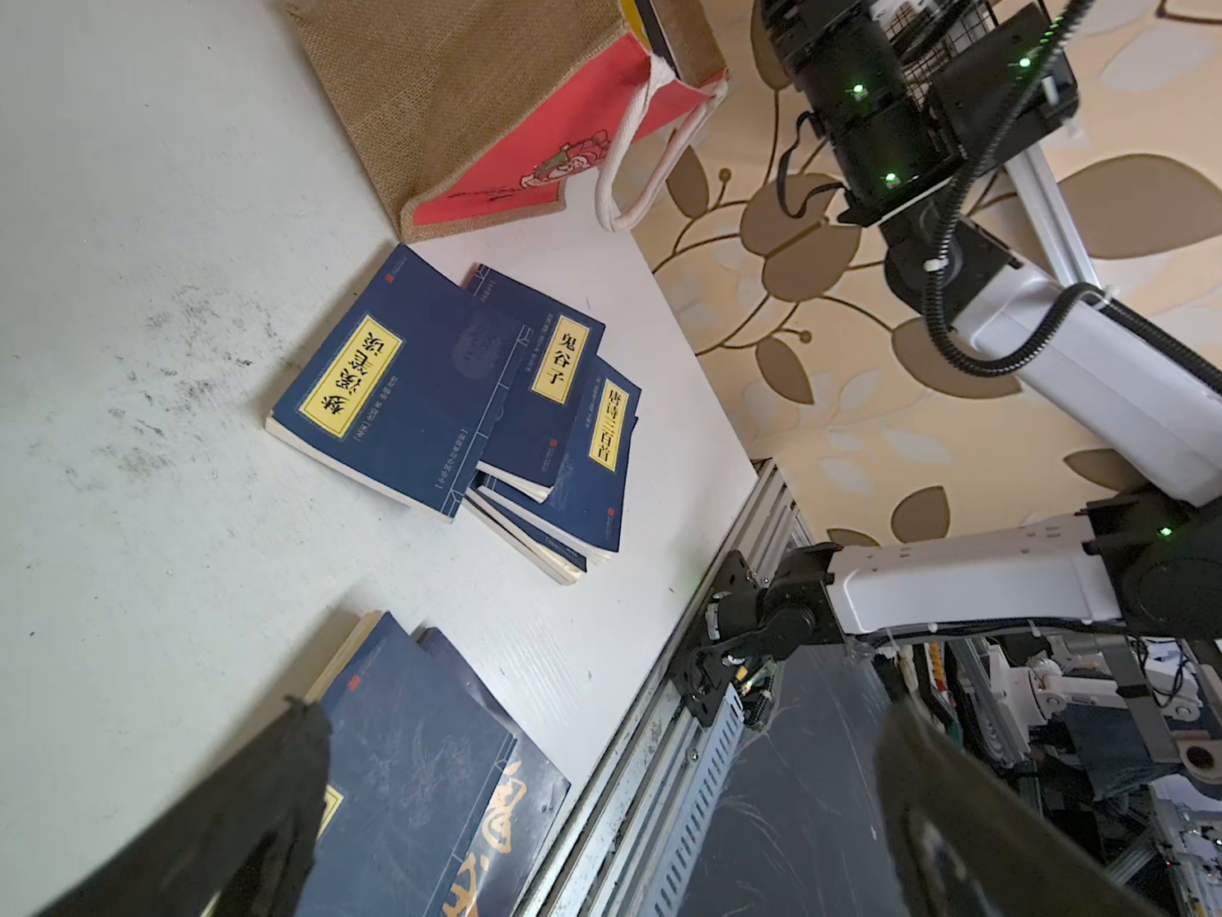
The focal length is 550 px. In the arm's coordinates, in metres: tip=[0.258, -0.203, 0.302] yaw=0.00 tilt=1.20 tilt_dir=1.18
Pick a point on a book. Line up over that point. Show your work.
Book: pixel (394, 404)
Going straight down, the gripper lands at: (191, 775)
Offset right in the image ~ 0.042 m
Offset up in the image ~ 0.208 m
Image right, in the arm's axes = (cos(yaw), sin(yaw)) = (cos(0.00), sin(0.00)) = (1.000, 0.000)
Image up, in the arm's axes = (-sin(yaw), cos(yaw)) = (0.000, 1.000)
Move = offset right * image right + offset up * image up = 0.042 * (1.000, 0.000) + 0.208 * (0.000, 1.000) = (0.042, 0.208) m
Goal = tip + move = (0.258, -0.203) + (0.042, 0.208) = (0.300, 0.005) m
Length of the move = sqrt(0.042**2 + 0.208**2) = 0.212 m
Lined up before the move (within 0.02 m)? 0.212 >= 0.02, so no
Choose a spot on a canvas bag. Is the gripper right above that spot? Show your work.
Canvas bag: pixel (492, 81)
Going straight down, the gripper lands at: (191, 775)
Offset right in the image ~ 0.012 m
Offset up in the image ~ 0.386 m
Image right, in the arm's axes = (cos(yaw), sin(yaw)) = (cos(0.00), sin(0.00)) = (1.000, 0.000)
Image up, in the arm's axes = (-sin(yaw), cos(yaw)) = (0.000, 1.000)
Move = offset right * image right + offset up * image up = 0.012 * (1.000, 0.000) + 0.386 * (0.000, 1.000) = (0.012, 0.386) m
Goal = tip + move = (0.258, -0.203) + (0.012, 0.386) = (0.270, 0.183) m
Length of the move = sqrt(0.012**2 + 0.386**2) = 0.386 m
Lined up (within 0.02 m)? 0.386 >= 0.02, so no
